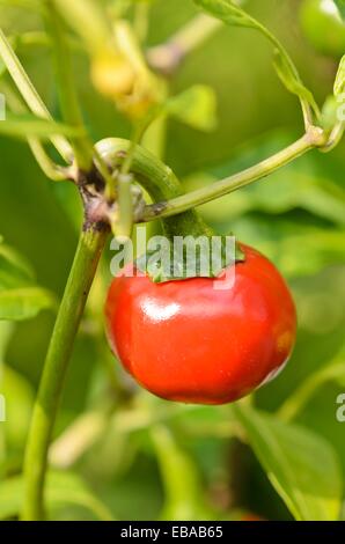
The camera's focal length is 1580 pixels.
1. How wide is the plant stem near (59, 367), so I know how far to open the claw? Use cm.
0.3 centimeters
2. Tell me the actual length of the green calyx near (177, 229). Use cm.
2.8 centimeters
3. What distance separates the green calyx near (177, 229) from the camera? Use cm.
26.2 centimeters
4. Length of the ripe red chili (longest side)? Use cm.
3.0 centimeters
